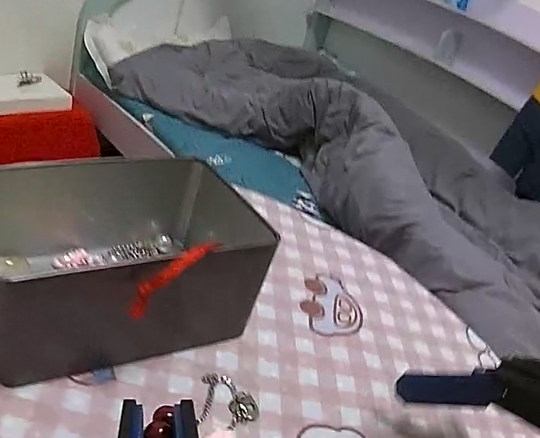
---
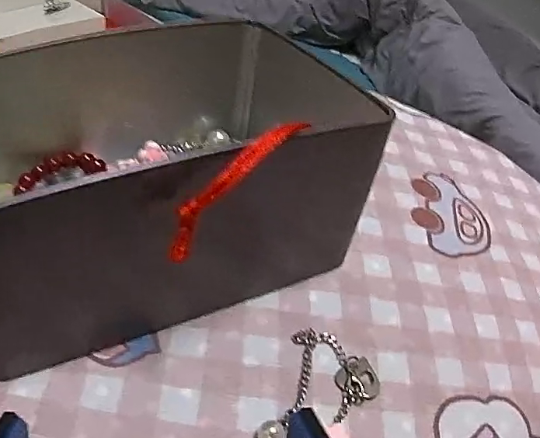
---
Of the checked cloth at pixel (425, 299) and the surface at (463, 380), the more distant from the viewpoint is the checked cloth at pixel (425, 299).
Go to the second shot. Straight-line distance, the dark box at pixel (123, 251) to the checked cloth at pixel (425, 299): 5.0 in.
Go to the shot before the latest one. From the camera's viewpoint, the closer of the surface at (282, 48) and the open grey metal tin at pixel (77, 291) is the open grey metal tin at pixel (77, 291).
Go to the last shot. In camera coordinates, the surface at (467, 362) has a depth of 6.6 in.
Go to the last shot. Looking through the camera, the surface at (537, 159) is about 25.3 in away.
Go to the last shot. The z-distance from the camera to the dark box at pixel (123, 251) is 4.7 in.
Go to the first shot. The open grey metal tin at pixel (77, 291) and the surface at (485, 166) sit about 58.1 in from each other.
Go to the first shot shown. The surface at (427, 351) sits 12.8 in from the camera.
